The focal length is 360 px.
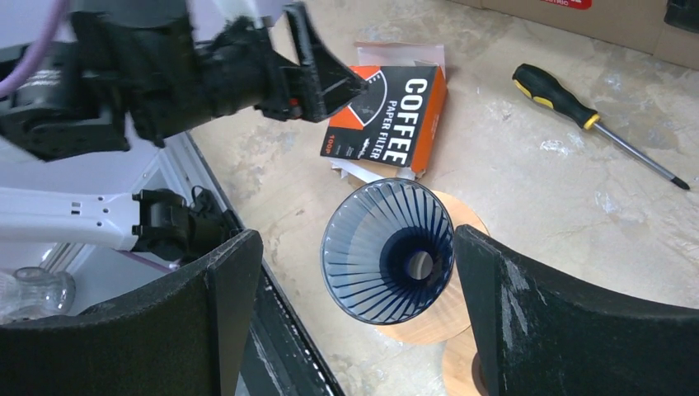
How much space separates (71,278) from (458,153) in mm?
835

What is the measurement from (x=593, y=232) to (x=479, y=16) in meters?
0.309

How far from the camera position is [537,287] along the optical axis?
0.084 meters

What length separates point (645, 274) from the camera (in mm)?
323

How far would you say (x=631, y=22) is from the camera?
13.09 inches

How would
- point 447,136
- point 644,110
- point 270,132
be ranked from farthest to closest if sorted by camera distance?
point 270,132 > point 447,136 > point 644,110

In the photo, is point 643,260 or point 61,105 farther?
point 643,260

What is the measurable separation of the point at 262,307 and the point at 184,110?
1.066 ft

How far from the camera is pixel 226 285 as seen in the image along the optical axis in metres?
0.110

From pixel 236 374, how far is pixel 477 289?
0.086 metres

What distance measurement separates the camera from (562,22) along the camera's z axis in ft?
1.301

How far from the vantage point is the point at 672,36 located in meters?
0.318

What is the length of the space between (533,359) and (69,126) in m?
0.310

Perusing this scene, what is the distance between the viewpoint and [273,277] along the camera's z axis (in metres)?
0.532

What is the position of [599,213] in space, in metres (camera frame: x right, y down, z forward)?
(0.242, 0.010, 0.351)

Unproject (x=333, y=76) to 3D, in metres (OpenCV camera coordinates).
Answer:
(-0.021, -0.120, 0.339)

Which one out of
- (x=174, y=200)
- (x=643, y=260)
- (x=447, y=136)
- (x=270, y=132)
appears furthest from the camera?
(x=270, y=132)

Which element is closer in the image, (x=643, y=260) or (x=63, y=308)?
(x=643, y=260)

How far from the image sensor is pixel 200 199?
2.048ft

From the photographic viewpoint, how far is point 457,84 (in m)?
0.460

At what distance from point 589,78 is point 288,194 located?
41.3 cm

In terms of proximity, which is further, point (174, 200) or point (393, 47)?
point (174, 200)

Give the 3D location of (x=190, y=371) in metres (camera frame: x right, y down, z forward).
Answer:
(-0.041, 0.042, 0.088)
